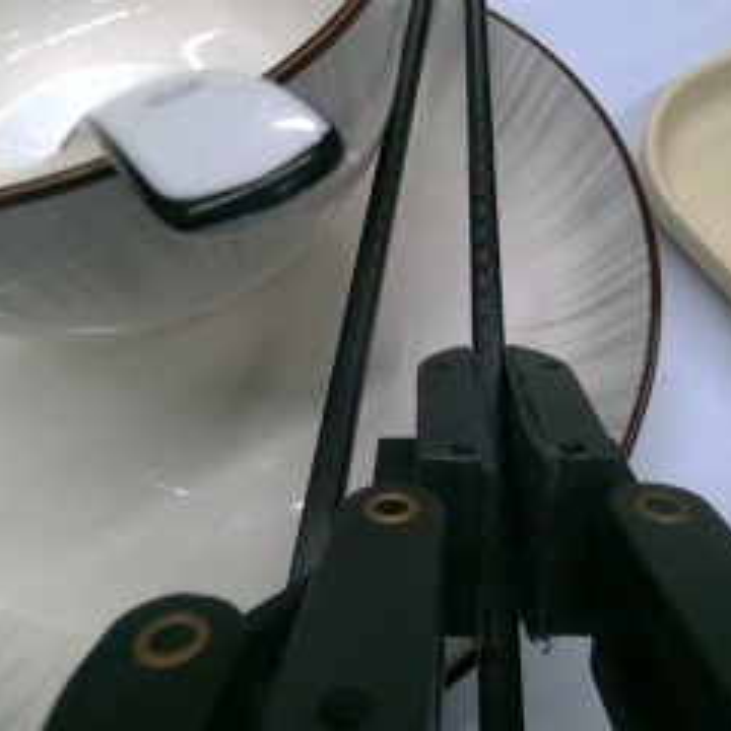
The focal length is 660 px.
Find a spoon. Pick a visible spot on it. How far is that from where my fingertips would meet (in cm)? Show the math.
Where the fingertips would meet: at (480, 403), depth ≈ 11.2 cm
Spoon: at (208, 144), depth ≈ 5.8 cm
Forward = object depth - fingertip depth = 5.8 - 11.2 = -5.4 cm
Right of the fingertips ≈ -2.9 cm
Down from the fingertips ≈ -2.6 cm
Total distance = √(forward² + right² + down²) = √((-5.4)² + (-2.9)² + (-2.6)²) = 6.7 cm
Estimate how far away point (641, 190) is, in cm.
12.4
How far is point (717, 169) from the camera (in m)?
0.161
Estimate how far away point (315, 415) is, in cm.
13.3
